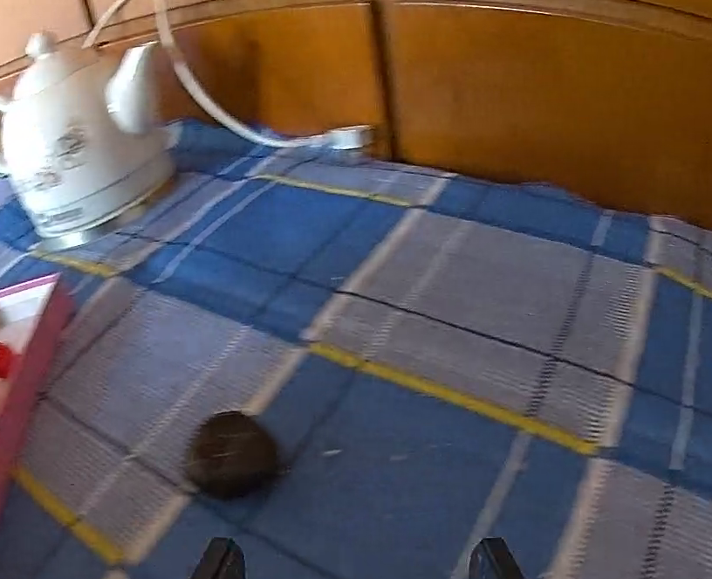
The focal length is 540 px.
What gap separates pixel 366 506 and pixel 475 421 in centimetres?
6.9

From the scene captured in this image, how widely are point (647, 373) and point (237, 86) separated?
0.461m

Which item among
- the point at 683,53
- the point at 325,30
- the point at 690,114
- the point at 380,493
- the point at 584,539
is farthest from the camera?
the point at 325,30

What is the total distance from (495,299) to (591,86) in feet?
0.636

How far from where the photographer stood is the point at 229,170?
505mm

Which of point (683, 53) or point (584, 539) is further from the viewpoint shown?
point (683, 53)

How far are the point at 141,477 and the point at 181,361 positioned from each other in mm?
79

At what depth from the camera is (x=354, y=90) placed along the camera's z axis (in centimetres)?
46.7

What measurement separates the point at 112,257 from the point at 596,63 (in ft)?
1.320

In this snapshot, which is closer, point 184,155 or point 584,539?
point 584,539

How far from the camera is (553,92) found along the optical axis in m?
0.380

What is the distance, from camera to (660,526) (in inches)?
7.60

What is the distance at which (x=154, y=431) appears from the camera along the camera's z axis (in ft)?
0.875

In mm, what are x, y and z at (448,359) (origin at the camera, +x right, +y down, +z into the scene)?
(49, 37, 284)

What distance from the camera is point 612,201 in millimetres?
403

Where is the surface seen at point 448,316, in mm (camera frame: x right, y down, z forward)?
(53, 15, 309)

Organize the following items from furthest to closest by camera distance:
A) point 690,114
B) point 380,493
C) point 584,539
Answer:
1. point 690,114
2. point 380,493
3. point 584,539

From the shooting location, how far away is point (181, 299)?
0.348m

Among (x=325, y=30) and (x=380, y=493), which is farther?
(x=325, y=30)

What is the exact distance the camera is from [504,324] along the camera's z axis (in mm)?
299

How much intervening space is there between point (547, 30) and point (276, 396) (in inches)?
12.70

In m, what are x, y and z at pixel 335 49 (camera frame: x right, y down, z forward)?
(-0.018, -0.218, 0.450)

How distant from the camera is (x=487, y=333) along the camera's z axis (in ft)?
0.969
